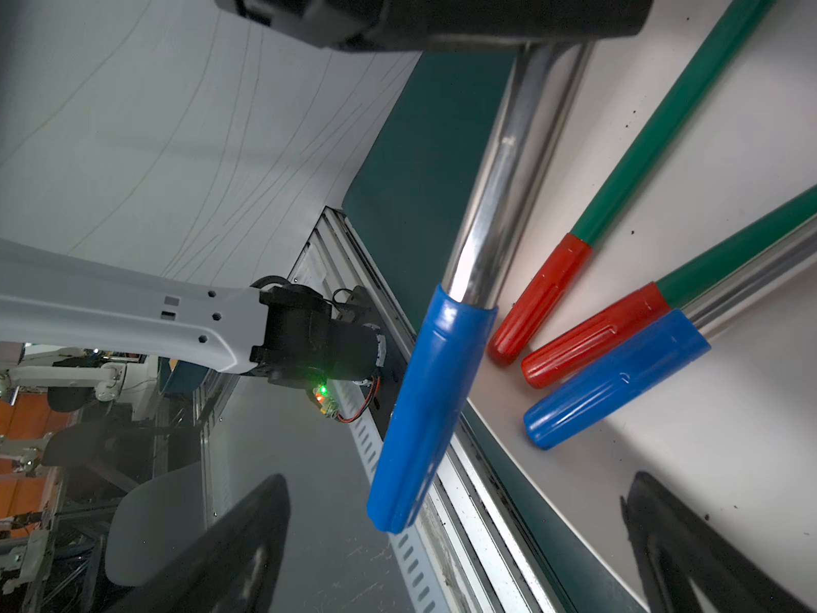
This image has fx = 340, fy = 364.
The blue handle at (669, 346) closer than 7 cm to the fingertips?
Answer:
No
